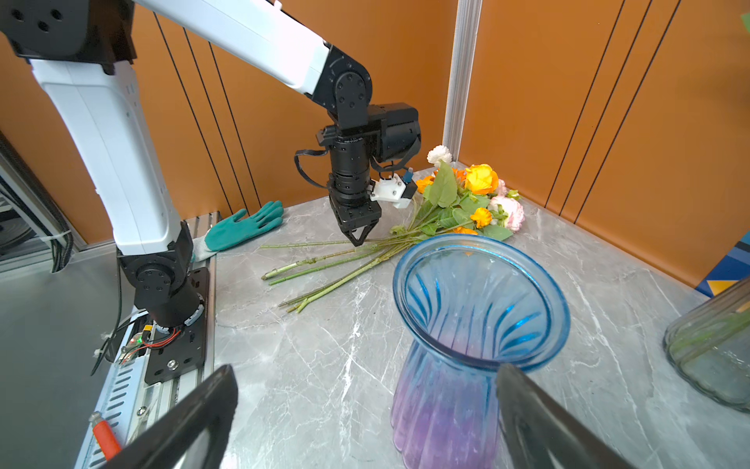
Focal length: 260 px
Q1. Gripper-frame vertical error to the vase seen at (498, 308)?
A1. down: 1.8in

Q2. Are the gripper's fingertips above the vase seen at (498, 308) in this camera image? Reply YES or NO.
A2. NO

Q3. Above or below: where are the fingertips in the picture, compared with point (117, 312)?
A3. below

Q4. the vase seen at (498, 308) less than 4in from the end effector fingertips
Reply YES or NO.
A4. NO

